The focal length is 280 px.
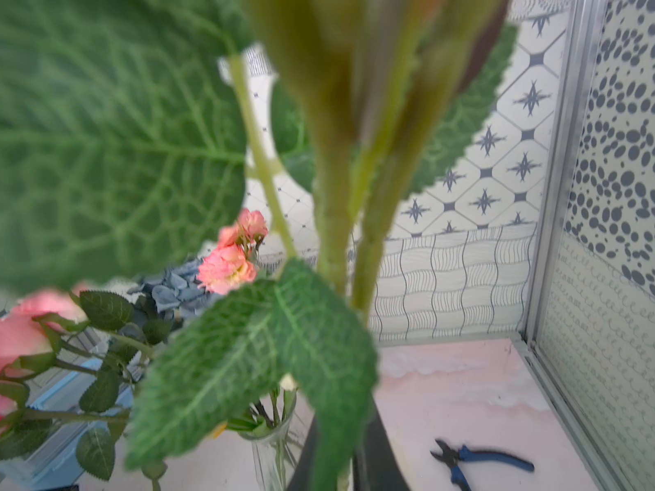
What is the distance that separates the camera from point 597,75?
39.5 centimetres

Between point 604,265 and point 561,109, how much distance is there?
0.25 m

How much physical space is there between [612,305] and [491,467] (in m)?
0.31

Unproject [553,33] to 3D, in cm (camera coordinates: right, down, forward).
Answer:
(35.9, -31.4, 41.3)

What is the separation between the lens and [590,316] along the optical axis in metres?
0.47

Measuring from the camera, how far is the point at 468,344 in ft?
2.13

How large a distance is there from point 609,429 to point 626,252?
30.4 cm

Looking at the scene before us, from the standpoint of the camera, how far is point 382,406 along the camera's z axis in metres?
0.57

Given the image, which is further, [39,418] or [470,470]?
[470,470]

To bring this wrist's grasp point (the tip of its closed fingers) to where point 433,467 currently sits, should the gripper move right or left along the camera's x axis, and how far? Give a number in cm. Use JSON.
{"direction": "right", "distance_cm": 17.5}

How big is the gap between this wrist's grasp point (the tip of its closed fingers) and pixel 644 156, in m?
0.50

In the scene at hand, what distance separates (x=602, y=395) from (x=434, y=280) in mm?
335

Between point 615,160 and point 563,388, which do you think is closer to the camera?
point 615,160

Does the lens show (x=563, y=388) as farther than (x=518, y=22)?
Yes

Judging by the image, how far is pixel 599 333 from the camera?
454 mm

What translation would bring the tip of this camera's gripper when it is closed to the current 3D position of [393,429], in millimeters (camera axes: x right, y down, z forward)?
(122, 281, 433)

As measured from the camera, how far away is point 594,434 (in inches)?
18.93

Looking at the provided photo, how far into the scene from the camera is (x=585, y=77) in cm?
41.2

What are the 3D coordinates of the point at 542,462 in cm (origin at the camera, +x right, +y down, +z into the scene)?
(35.1, 33.0, 43.7)

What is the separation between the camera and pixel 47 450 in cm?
54.2

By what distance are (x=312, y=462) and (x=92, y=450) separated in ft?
1.07

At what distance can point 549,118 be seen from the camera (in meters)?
0.47

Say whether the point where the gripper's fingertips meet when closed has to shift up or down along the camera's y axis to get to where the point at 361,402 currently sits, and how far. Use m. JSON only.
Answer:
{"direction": "up", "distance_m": 0.017}

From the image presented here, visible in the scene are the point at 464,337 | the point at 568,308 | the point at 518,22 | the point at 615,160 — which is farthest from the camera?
the point at 464,337

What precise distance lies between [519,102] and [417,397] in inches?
21.99

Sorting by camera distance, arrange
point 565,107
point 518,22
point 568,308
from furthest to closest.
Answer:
point 568,308 → point 565,107 → point 518,22

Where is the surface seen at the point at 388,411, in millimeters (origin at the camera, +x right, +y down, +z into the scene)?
(125, 314, 558)
